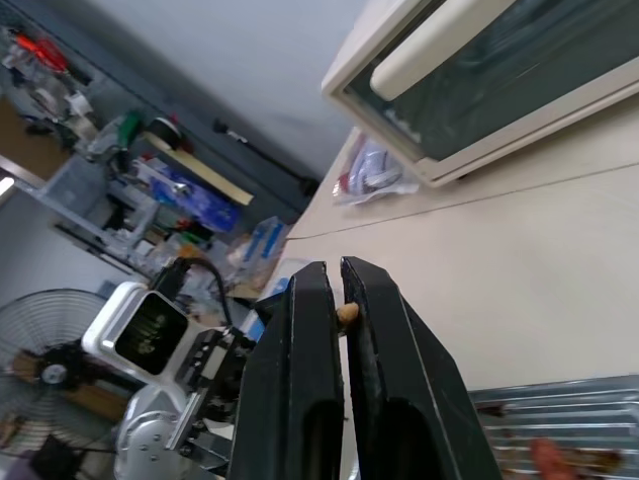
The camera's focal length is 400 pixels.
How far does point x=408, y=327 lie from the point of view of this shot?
roughly 7.1 cm
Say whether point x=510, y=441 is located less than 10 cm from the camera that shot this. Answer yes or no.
no
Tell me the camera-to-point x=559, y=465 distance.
roughly 21.2 cm
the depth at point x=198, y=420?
roughly 22.5 cm
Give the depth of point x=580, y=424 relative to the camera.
roughly 21.5 cm
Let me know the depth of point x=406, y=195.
roughly 55.5 cm
